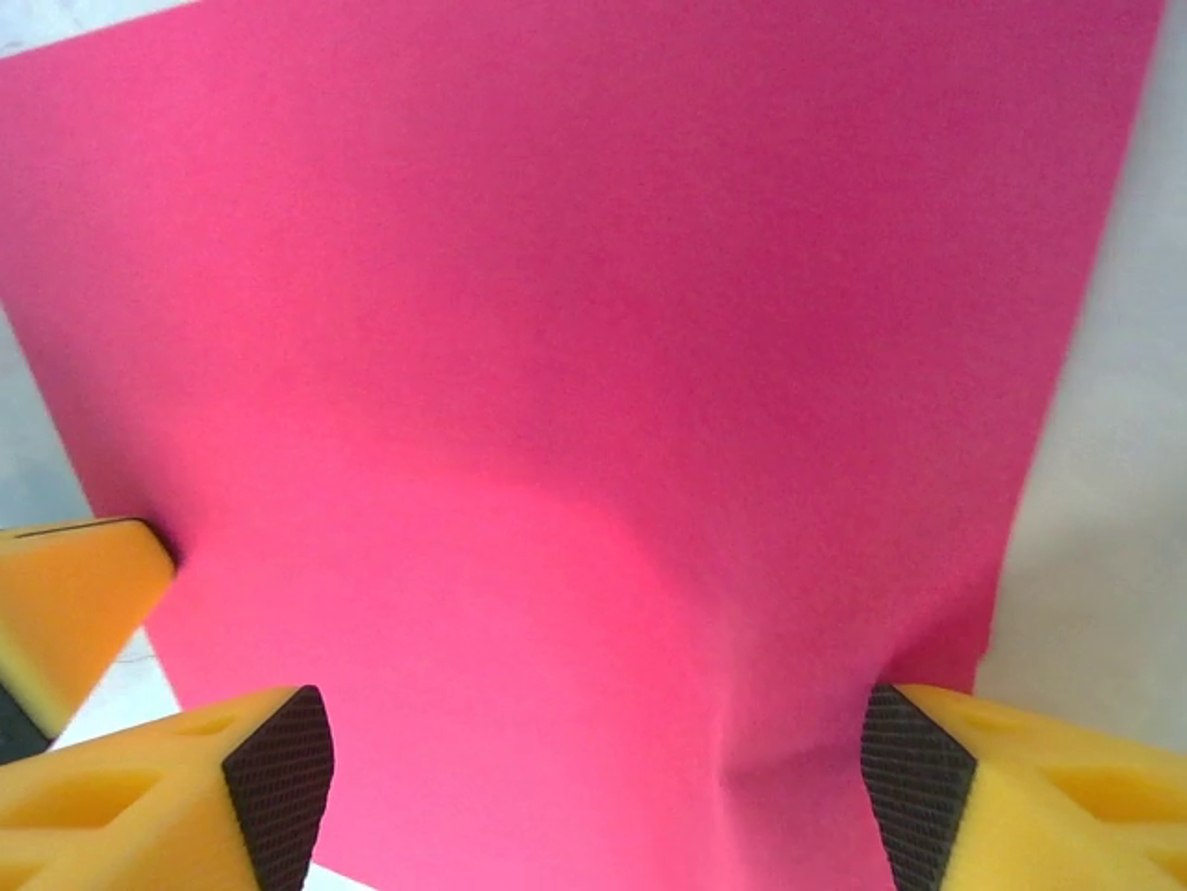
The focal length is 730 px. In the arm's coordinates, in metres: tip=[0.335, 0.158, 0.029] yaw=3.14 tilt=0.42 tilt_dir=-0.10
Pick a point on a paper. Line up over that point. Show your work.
Paper: pixel (566, 370)
Spot straight below the gripper: (646, 636)
Gap right in the image ≈ -0.012 m
Gap up in the image ≈ 0.040 m
Image right, in the arm's axes = (cos(yaw), sin(yaw)) = (cos(3.14), sin(3.14)) = (-1.000, 0.002)
Image up, in the arm's axes = (-sin(yaw), cos(yaw)) = (-0.002, -1.000)
Move = gap right × image right + gap up × image up = -0.012 × (-1.000, 0.002) + 0.040 × (-0.002, -1.000) = (0.012, -0.040) m
Target = tip + move = (0.335, 0.158) + (0.012, -0.040) = (0.347, 0.118) m
Distance to move = √(0.012² + (-0.040)²) = 0.042 m
Lined up already (within 0.02 m)? 0.042 ≥ 0.02, so no
